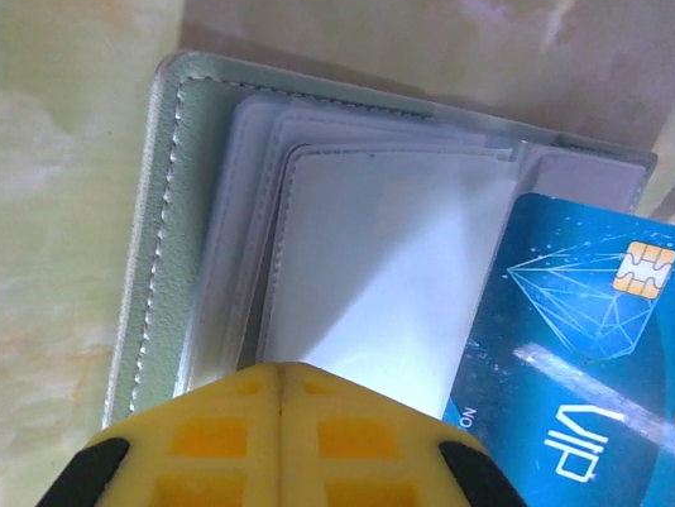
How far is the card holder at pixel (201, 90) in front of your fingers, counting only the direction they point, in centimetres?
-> 0.5 centimeters.
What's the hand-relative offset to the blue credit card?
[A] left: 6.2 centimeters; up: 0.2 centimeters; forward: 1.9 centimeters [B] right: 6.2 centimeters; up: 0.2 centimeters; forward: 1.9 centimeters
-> [B]
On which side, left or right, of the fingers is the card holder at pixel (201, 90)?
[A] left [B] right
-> [A]
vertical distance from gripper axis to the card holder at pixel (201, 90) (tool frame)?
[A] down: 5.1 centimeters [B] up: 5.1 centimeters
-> [B]
